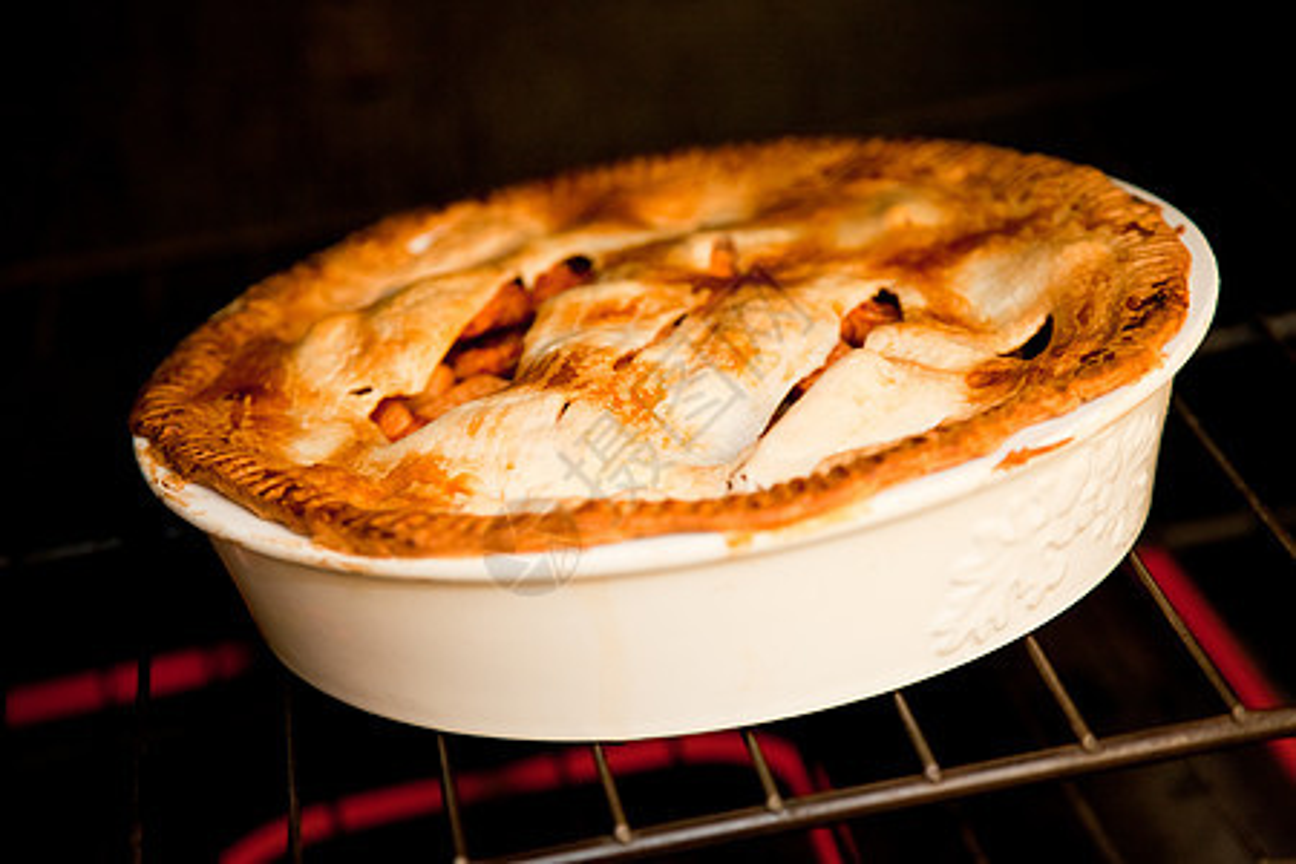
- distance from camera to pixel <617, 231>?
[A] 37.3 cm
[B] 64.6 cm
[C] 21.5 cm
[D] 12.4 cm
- B
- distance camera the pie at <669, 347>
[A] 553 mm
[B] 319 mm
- A
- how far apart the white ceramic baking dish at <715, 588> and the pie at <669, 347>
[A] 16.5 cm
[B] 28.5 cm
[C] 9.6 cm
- C
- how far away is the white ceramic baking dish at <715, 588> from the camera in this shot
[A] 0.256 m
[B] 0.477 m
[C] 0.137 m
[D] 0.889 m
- B
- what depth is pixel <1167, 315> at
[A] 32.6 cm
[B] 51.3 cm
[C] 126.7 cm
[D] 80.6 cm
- B
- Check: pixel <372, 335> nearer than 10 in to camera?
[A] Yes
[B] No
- B
